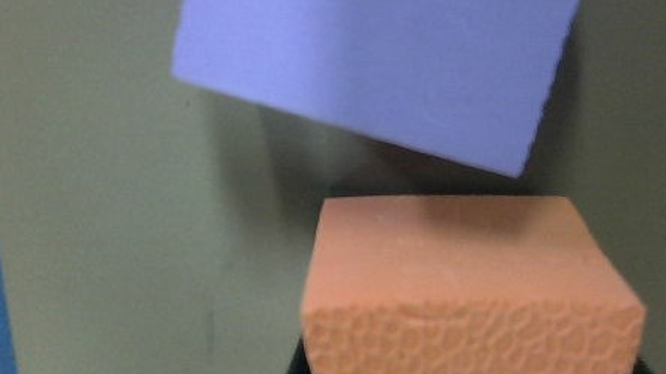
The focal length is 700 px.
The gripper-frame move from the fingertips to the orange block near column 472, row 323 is 0.0 in to the right, 0.8 in up and 1.4 in back.
